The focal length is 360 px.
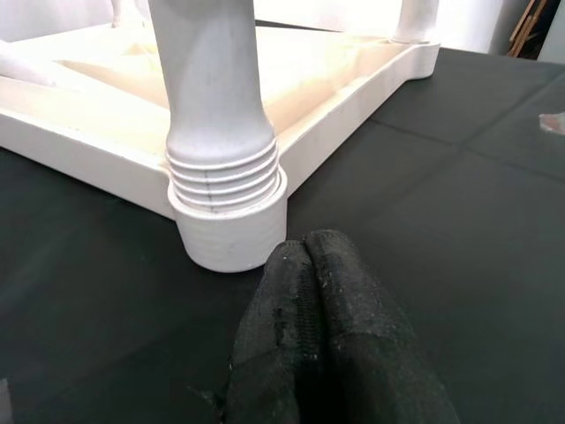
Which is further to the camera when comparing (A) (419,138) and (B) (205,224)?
(A) (419,138)

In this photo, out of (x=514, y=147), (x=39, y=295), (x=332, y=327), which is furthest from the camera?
(x=514, y=147)

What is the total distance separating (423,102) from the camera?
35.3 cm

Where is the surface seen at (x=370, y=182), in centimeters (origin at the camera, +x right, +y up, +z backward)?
(5.7, 2.0, -23.9)

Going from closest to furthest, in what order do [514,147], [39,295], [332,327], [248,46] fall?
[332,327] → [248,46] → [39,295] → [514,147]

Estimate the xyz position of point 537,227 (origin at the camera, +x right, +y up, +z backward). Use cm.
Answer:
(14.3, -0.8, -20.1)

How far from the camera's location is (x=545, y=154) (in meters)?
0.268

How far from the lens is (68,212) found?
21.1 centimetres

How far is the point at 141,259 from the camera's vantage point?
7.16 inches

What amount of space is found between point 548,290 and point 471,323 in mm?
46

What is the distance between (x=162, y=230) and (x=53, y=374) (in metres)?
0.083

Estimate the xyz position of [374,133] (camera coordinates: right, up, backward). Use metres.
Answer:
(0.074, 0.065, -0.295)

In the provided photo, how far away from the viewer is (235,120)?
0.426 feet

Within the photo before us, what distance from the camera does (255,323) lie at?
0.063 metres

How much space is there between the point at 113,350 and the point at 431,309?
13.5 cm

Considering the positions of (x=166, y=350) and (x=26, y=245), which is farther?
(x=26, y=245)

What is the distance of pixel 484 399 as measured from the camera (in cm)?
12.4

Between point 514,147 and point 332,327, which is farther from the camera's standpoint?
point 514,147

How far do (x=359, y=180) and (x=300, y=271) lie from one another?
0.178m

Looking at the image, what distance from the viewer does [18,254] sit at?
18.4cm

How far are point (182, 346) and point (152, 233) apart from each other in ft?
0.249

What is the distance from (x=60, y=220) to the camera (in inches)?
8.07

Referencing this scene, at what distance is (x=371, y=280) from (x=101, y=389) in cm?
11.7
